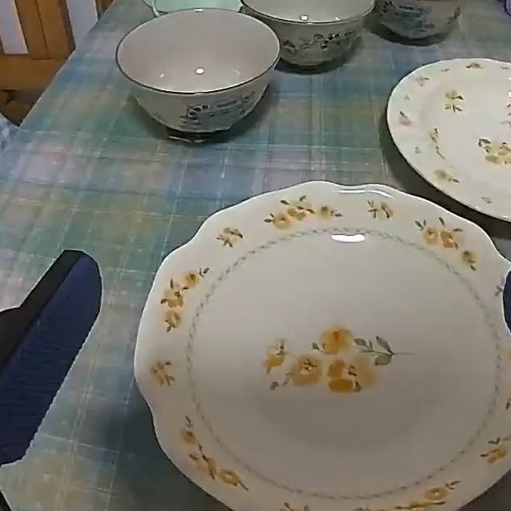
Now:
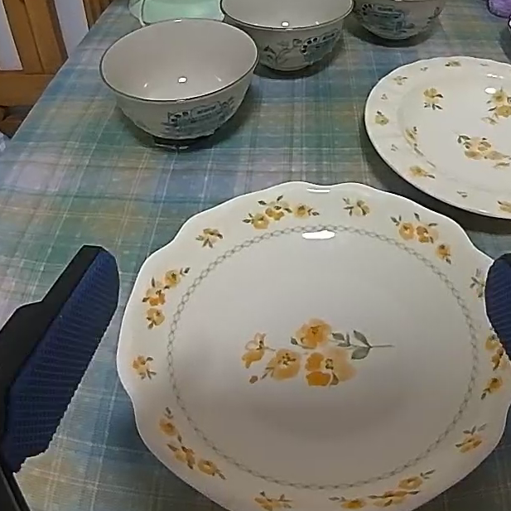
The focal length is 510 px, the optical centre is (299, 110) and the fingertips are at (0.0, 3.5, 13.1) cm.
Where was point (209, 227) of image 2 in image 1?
[230, 226]
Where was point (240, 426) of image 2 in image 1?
[260, 434]
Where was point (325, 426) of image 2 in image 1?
[347, 433]
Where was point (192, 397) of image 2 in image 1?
[211, 405]
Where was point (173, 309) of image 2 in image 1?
[191, 311]
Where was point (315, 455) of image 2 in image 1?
[337, 464]
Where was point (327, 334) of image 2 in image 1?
[349, 339]
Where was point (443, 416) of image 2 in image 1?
[467, 426]
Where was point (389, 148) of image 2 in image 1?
[413, 151]
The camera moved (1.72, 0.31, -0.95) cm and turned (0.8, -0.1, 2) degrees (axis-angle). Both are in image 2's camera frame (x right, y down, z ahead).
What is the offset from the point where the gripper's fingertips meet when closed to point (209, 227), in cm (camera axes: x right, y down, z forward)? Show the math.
Same point in image 1: (230, 226)
Lens distortion: small
Without the rotation = (230, 226) rotated by (-0.8, 0.1, -2) degrees = (235, 236)
Shift in x = 235 - 209 = 26 px
Pixels from centre = 235 - 299 = -64 px
Depth = (focal length * move right - pixels from centre * move ahead) / shift = (510 * 1.72 - (-64) * (-0.95)) / 26 = (877.2 - 60.8) / 26 = 816.4 / 26 = 31.4 cm
Right of the camera: about -5.7 cm
Down from the camera: about 7.4 cm
Offset = (right, down, depth) - fingertips = (-5.7, 7.4, 31.4) - (0.0, 3.5, 13.1) = (-5.7, 3.9, 18.3) cm
Between the fingers? no
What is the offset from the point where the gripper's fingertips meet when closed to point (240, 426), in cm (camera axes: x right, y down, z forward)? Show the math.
Same point in image 1: (260, 434)
Lens distortion: too large to triangulate
Estimated depth: about 21.9 cm
Right of the camera: about -2.9 cm
Down from the camera: about 15.8 cm
Offset = (right, down, depth) - fingertips = (-2.9, 15.8, 21.9) - (0.0, 3.5, 13.1) = (-2.9, 12.3, 8.8) cm
Between the fingers? no
